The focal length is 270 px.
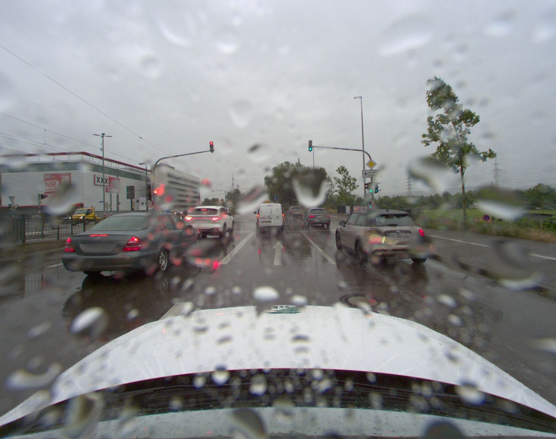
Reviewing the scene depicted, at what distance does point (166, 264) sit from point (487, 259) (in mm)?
8013

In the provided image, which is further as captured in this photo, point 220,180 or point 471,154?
point 471,154

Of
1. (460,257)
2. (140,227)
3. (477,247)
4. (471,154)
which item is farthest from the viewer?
(471,154)

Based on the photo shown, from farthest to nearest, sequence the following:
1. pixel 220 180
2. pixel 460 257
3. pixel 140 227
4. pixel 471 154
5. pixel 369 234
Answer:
1. pixel 471 154
2. pixel 220 180
3. pixel 460 257
4. pixel 369 234
5. pixel 140 227

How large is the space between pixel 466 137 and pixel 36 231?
20449 millimetres

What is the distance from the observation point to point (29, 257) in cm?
862

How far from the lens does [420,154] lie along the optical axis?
20.0m

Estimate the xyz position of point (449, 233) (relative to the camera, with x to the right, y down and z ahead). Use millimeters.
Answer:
(7418, 568, 12082)

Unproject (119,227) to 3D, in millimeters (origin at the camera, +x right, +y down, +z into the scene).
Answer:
(-3274, 159, 5647)

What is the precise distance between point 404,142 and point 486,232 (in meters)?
10.5

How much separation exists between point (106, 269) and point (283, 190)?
7220cm

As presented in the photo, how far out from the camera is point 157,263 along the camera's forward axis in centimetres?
581

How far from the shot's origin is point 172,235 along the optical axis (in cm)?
701

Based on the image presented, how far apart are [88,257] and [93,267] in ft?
0.72

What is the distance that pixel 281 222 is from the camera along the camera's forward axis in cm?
1629

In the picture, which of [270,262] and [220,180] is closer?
[220,180]

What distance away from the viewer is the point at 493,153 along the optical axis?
13.2 meters

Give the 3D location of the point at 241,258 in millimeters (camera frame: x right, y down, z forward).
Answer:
(-1117, 1123, 8316)

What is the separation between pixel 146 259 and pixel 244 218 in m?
10.6

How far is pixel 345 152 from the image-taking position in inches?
844

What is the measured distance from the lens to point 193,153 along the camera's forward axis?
21.2 meters

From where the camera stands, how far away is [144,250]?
565 cm

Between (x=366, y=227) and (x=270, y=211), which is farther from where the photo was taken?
(x=270, y=211)
